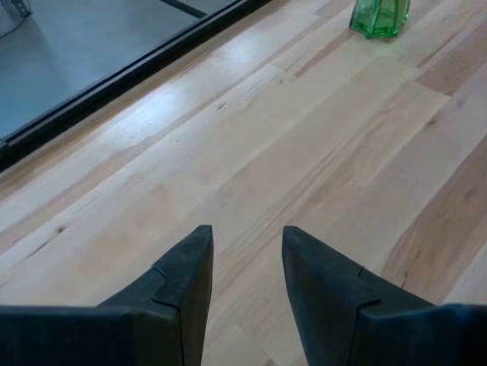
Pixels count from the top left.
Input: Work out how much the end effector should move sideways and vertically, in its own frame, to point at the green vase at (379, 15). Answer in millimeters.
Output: The alignment correction needed for the green vase at (379, 15) in the end effector's frame is 174 mm to the right and 113 mm up.
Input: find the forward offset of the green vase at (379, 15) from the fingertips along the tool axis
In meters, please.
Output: Around 0.330 m forward.
